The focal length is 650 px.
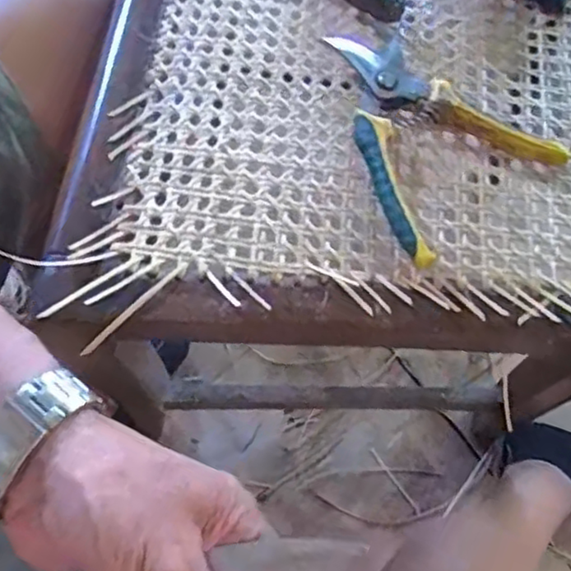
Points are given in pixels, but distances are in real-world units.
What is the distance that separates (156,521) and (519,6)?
457mm

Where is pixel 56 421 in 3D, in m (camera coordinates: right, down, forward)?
(-0.094, 0.056, 0.276)

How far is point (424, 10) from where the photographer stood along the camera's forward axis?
0.495m

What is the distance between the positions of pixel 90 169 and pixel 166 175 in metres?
0.051

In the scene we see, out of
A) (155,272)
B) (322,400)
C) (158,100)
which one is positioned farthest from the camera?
(322,400)

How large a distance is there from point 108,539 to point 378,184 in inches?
10.48

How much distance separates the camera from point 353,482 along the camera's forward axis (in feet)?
2.554

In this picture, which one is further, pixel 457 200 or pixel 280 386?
pixel 280 386

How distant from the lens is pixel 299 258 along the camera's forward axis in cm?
41.7

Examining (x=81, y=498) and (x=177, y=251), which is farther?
(x=177, y=251)

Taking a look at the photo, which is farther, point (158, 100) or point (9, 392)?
point (158, 100)

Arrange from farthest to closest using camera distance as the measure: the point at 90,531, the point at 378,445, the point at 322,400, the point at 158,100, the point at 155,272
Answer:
1. the point at 378,445
2. the point at 322,400
3. the point at 158,100
4. the point at 155,272
5. the point at 90,531

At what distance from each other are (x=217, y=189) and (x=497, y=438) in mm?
505

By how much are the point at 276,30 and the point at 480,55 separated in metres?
0.155

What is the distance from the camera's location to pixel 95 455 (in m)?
0.272

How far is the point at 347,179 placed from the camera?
437mm

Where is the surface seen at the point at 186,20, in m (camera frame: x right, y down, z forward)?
(-0.074, -0.199, 0.495)

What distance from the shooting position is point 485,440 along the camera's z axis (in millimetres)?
775

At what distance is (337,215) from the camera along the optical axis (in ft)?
1.407

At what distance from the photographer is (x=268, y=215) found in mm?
429

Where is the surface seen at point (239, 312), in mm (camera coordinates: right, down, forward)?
(-28, 16, 402)

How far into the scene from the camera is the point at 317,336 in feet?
1.373

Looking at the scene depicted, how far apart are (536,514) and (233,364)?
0.408 m
